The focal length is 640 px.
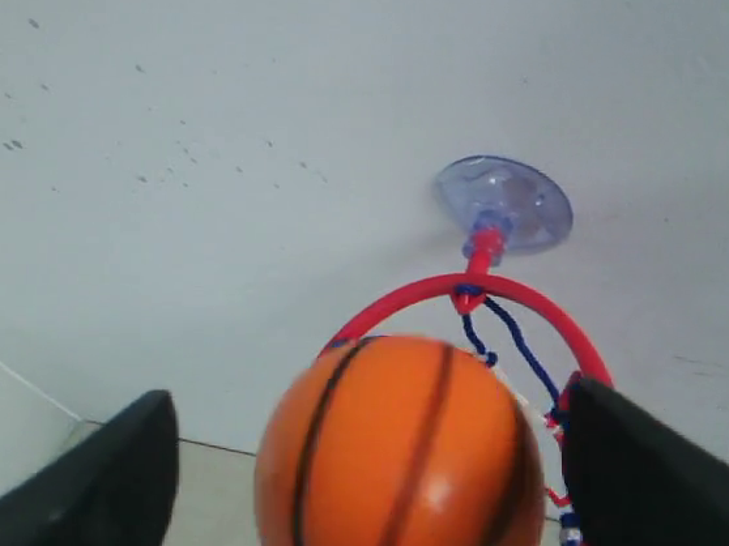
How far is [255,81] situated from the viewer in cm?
19.2

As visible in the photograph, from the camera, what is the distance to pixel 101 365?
557mm

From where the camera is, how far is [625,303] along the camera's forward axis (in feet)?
0.647

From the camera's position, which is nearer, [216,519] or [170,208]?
[170,208]

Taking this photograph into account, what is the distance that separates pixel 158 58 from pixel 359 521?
16.1 centimetres

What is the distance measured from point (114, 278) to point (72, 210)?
0.203ft

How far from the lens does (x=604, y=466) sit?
10.5cm

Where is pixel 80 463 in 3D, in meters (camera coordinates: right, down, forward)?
(-0.039, 0.026, 0.090)

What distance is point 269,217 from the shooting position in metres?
0.249

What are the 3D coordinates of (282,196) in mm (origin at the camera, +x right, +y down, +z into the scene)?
(-30, -28, 233)

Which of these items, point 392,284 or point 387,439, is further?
point 392,284

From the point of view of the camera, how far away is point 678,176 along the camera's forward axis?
0.502 ft

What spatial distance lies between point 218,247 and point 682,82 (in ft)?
0.668

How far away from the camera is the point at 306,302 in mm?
292

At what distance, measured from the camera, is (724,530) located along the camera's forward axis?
73 millimetres

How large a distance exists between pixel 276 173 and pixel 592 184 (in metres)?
0.107

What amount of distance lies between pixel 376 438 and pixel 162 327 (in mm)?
325

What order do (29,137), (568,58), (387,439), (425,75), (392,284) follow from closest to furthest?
(387,439) < (568,58) < (425,75) < (392,284) < (29,137)

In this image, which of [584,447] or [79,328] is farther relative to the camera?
[79,328]

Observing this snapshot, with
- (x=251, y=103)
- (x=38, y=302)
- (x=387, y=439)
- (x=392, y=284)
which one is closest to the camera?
(x=387, y=439)

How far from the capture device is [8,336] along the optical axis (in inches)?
24.75

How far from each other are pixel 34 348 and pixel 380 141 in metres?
0.544

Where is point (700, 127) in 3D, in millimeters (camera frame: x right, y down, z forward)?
(73, -32, 140)
